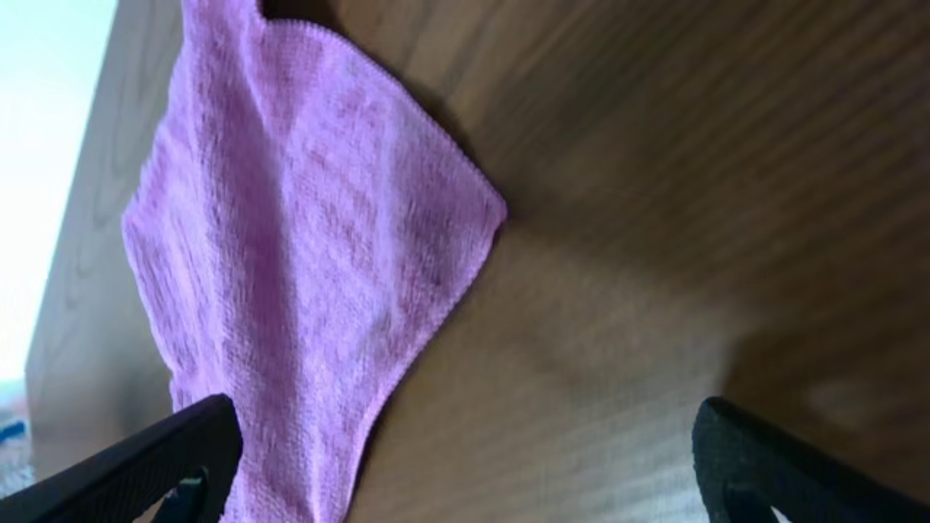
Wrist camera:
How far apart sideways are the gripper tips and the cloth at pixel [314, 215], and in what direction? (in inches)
2.4 to the left

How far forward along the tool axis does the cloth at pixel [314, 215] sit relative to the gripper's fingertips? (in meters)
0.109

